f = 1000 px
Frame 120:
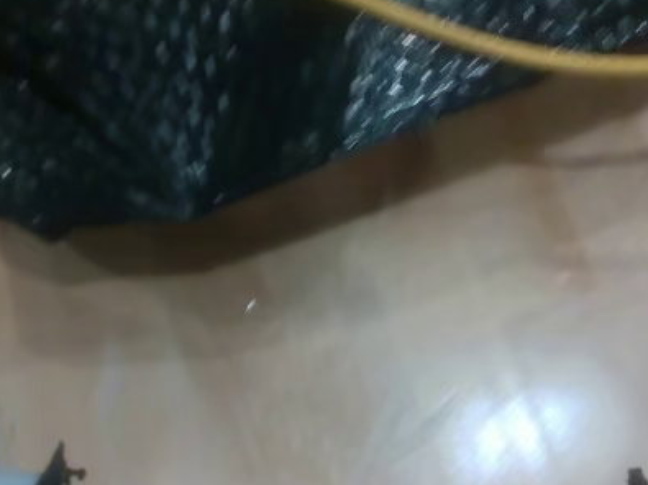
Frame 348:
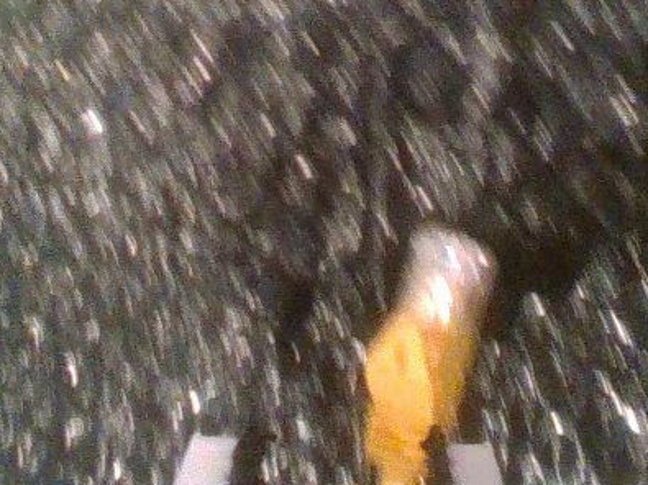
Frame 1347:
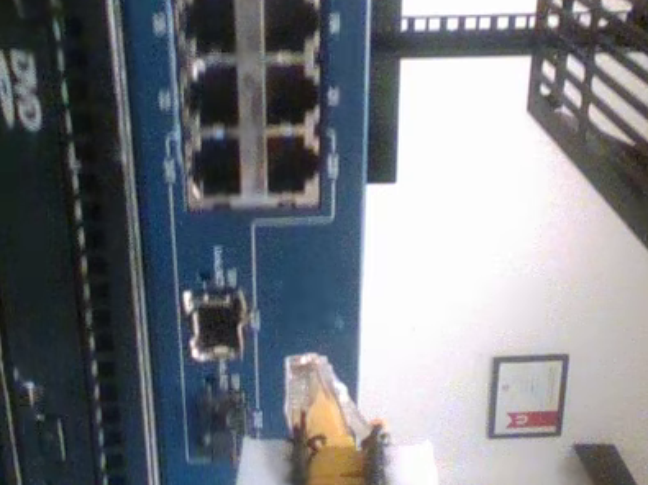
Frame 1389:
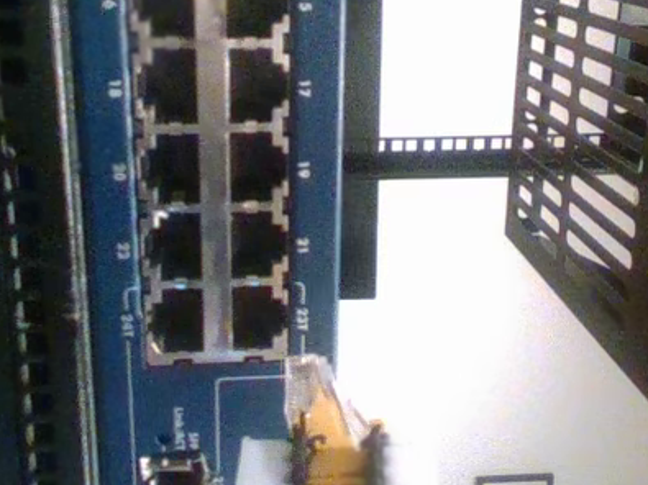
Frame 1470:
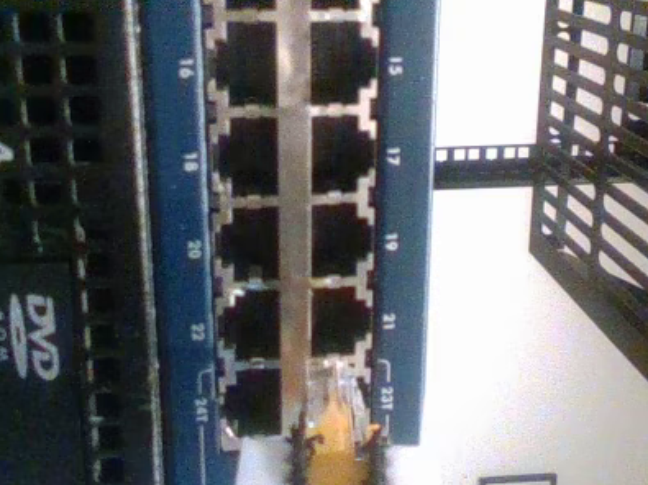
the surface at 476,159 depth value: 896 millimeters
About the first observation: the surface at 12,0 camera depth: 400 millimeters
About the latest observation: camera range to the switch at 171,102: 149 millimeters
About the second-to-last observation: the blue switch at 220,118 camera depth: 170 millimeters
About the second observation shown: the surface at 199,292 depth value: 179 millimeters
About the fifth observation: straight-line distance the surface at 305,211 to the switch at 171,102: 27 millimeters
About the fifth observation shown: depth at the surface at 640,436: 2890 millimeters
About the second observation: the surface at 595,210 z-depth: 164 millimeters
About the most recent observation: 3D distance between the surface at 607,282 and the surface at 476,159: 421 millimeters
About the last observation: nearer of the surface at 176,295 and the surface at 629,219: the surface at 176,295
